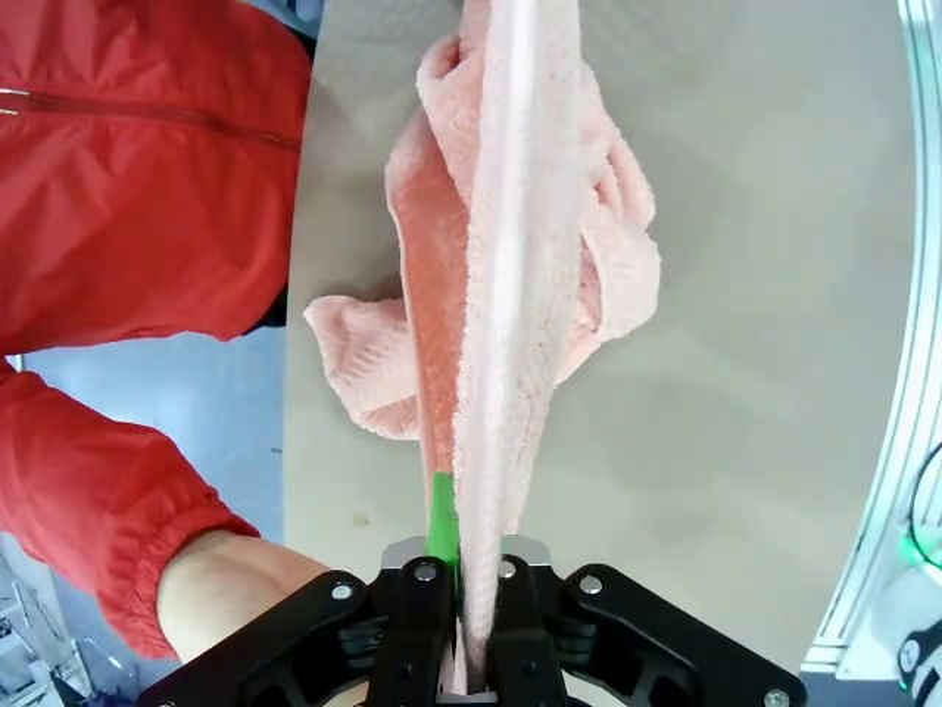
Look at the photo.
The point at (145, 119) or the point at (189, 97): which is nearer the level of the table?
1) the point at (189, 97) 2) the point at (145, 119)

1) the point at (189, 97)

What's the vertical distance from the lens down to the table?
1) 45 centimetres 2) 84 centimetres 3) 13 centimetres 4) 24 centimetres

1) 45 centimetres

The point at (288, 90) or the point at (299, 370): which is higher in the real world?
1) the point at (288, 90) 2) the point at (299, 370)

1) the point at (288, 90)

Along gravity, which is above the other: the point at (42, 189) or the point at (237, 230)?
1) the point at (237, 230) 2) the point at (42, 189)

2) the point at (42, 189)

